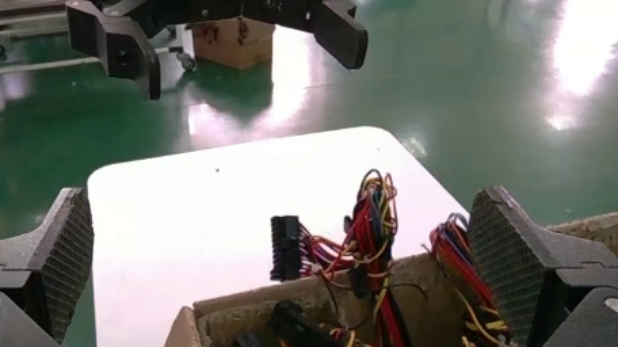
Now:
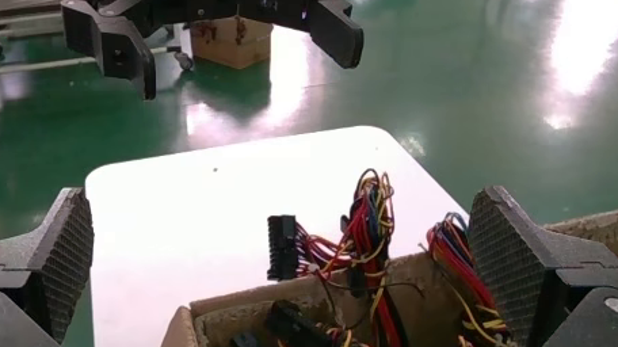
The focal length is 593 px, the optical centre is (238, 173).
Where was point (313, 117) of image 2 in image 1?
[315, 117]
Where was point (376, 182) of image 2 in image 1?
[379, 182]
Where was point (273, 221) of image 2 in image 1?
[275, 222]
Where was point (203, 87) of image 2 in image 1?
[206, 87]
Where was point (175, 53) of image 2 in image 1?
[177, 53]
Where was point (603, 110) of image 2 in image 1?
[606, 111]
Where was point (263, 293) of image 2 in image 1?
[266, 293]
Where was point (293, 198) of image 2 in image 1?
[295, 199]
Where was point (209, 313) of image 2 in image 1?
[212, 313]
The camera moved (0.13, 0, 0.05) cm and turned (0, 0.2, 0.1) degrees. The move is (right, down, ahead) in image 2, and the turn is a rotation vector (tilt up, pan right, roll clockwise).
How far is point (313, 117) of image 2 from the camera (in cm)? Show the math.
Same point in image 1: (315, 117)
Lens distortion: small
With the camera's turn undone = (315, 117) rotated by (0, -0.2, -0.1) degrees = (313, 117)
Shift in x = 313 − 313 = 0 px, too small to triangulate
Depth ≈ 263.0 cm
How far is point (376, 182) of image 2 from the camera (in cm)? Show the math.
Same point in image 1: (379, 182)
Lens distortion: small
With the camera's turn undone = (379, 182) rotated by (0, -0.2, -0.1) degrees = (377, 182)
Shift in x = 377 − 376 = 1 px, too small to triangulate
Depth ≈ 39.5 cm
